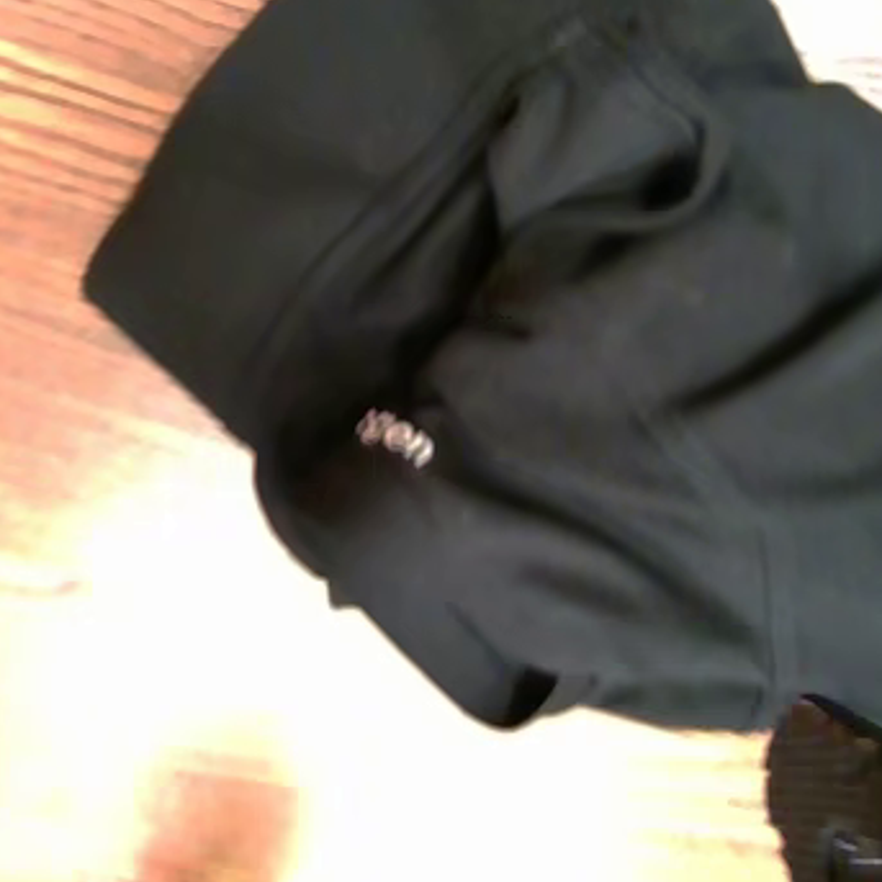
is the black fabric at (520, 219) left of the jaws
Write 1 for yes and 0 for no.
0

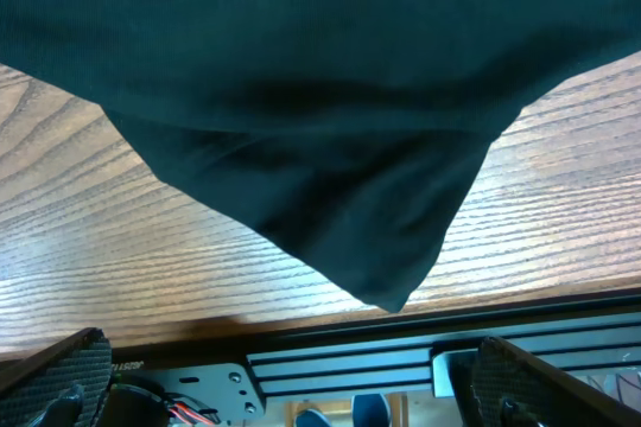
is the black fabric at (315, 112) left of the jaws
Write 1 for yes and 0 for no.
0

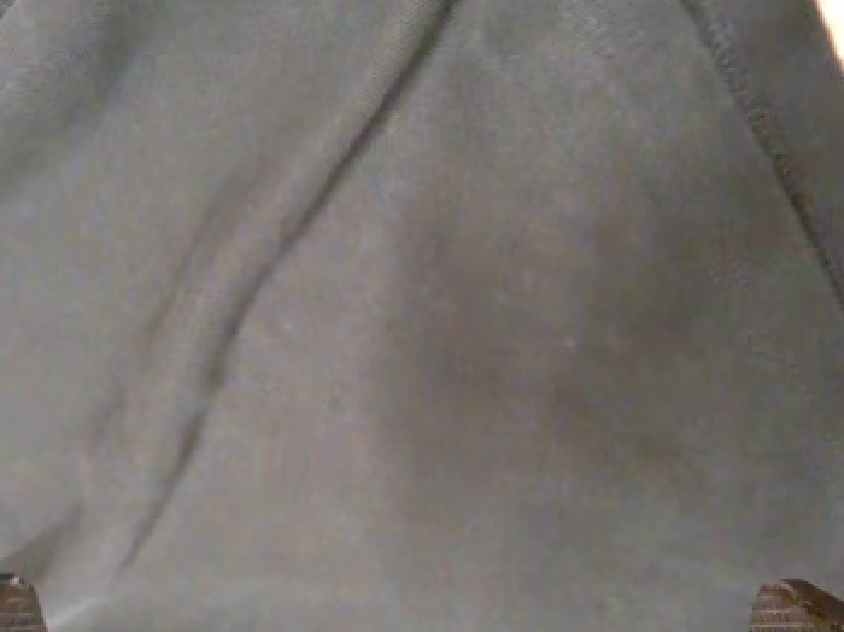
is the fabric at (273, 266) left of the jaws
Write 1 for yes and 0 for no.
1

